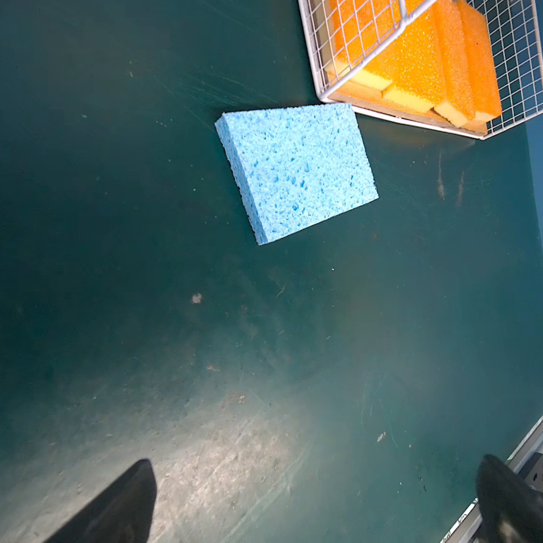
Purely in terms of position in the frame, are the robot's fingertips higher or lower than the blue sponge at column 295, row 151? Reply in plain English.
The robot's fingertips are lower in the frame.

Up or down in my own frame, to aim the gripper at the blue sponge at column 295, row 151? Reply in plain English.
To aim directly at the blue sponge at column 295, row 151, the end effector must shift, in its own frame, up.

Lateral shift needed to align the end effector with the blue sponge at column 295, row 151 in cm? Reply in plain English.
1.2 cm left to line up with the blue sponge at column 295, row 151.

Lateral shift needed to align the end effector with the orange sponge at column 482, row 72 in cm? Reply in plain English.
19.7 cm right to line up with the orange sponge at column 482, row 72.

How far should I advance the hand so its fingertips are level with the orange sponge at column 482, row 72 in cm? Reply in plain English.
I'd say 36.9 cm.

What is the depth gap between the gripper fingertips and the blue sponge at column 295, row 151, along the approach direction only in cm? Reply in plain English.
Something like 16.8 cm.

